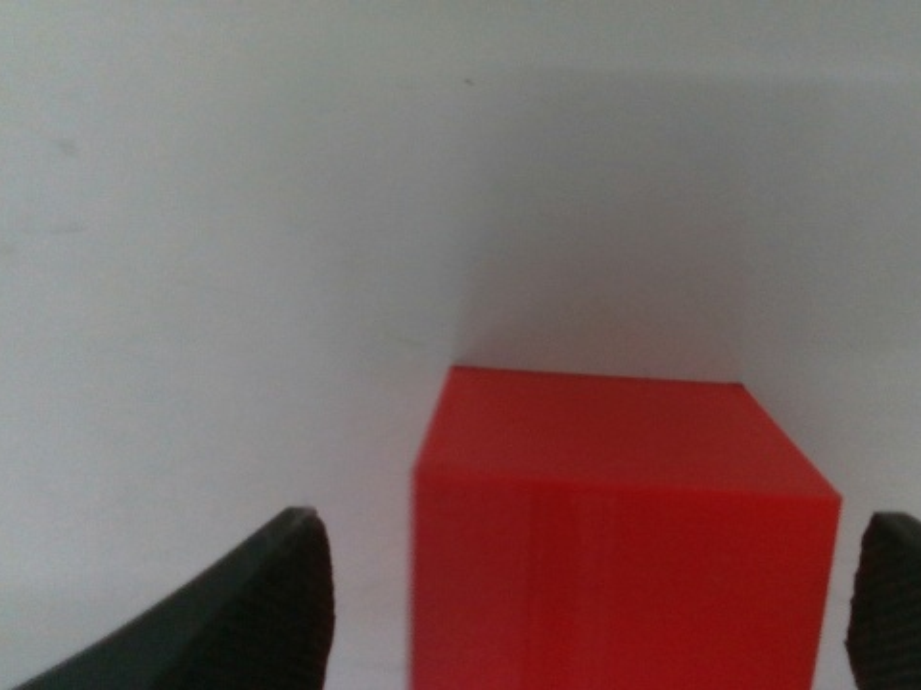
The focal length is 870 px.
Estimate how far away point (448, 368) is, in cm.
14.7
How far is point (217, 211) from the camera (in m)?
0.14
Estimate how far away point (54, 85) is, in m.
0.13
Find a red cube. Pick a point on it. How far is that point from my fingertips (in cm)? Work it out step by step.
Where the fingertips would meet: pixel (591, 574), depth: about 11.9 cm
Red cube: pixel (626, 506), depth: about 10.5 cm
Forward = object depth - fingertip depth = 10.5 - 11.9 = -1.4 cm
Right of the fingertips: about 0.3 cm
Down from the fingertips: about -1.2 cm
Total distance = sqrt(forward^2 + right^2 + down^2) = sqrt((-1.4)^2 + 0.3^2 + (-1.2)^2) = 1.9 cm
